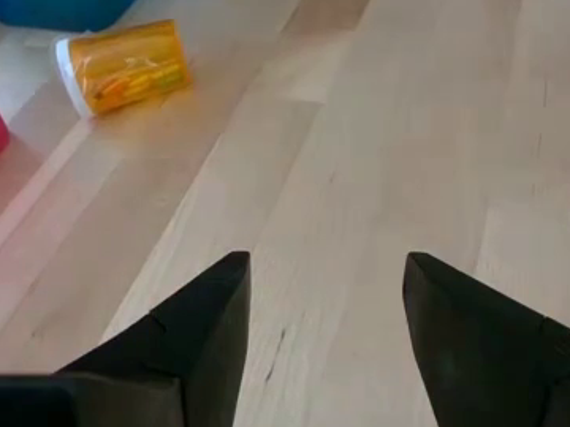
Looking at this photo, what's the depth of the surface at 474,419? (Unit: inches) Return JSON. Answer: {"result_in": 3.1}
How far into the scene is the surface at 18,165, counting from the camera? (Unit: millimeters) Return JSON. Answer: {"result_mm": 296}
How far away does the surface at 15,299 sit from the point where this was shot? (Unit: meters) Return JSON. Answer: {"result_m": 0.239}
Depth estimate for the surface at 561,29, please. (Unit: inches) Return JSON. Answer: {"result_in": 11.9}
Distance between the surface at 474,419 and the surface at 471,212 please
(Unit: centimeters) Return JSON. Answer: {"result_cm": 16.8}
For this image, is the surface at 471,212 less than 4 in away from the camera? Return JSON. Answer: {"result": false}
